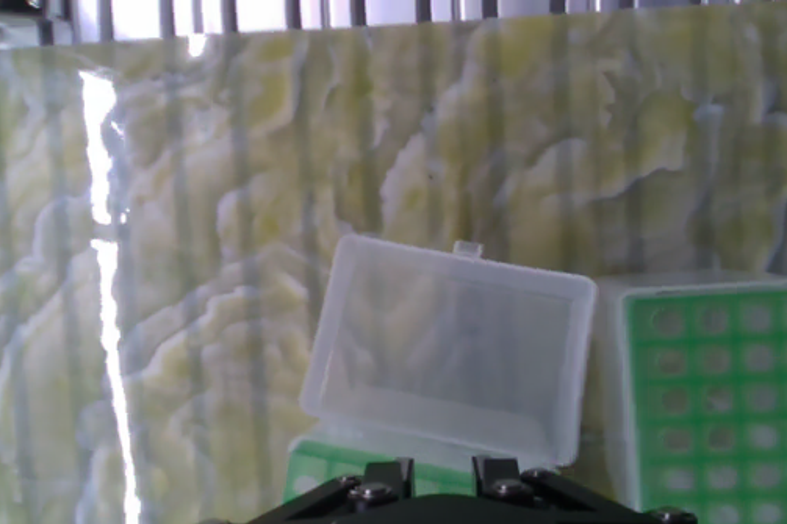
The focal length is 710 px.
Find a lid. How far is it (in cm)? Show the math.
Pixel: (454, 330)
Edges: (321, 316), (584, 369)
Span in pixels = sqrt((584 - 321)**2 + (369 - 316)**2) = 268 px
True span ~ 16.5 cm
Distance = focal length * true span / span in pixels = 710 * 16.5 / 268 = 43.7 cm
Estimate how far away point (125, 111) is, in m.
0.44
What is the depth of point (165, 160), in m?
0.44
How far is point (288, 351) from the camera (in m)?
0.45
